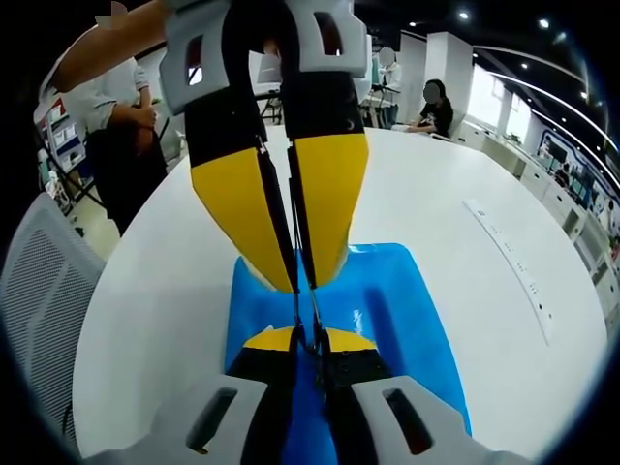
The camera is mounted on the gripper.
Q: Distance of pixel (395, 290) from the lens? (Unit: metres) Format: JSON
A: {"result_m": 0.143}
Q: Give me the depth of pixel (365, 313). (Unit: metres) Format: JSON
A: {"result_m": 0.155}
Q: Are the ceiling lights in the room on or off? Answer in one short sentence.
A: The ceiling lights are on.
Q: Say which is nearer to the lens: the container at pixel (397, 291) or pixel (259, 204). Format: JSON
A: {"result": "pixel (259, 204)"}
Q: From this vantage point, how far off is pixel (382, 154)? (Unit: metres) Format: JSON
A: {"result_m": 0.425}
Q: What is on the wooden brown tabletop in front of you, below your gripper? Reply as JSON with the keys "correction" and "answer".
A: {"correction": "The tabletop is white, not wooden brown.", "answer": "a blue tray"}
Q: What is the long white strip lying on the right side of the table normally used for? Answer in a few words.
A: Plugging in electrical devices
